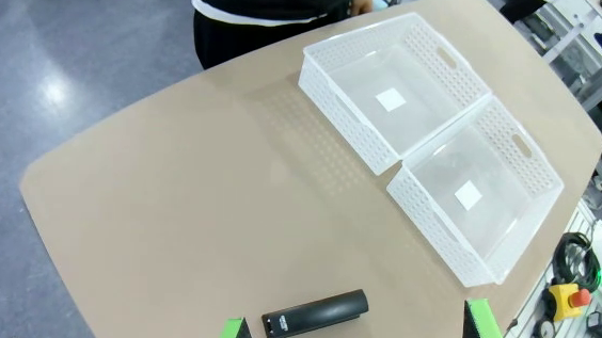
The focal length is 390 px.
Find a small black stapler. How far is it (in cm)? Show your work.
Location: (315, 315)
Opposite edges: (265, 328), (367, 301)
Size in pixels = √((367 - 265)² + (328 - 301)²) = 106 px
Real size ≈ 11.9 cm
Distance = focal length × real size / size in pixels = 390 × 11.9 / 106 = 43.8 cm
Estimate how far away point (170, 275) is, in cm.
42.4
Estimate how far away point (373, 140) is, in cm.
52.2
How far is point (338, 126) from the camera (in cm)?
56.8
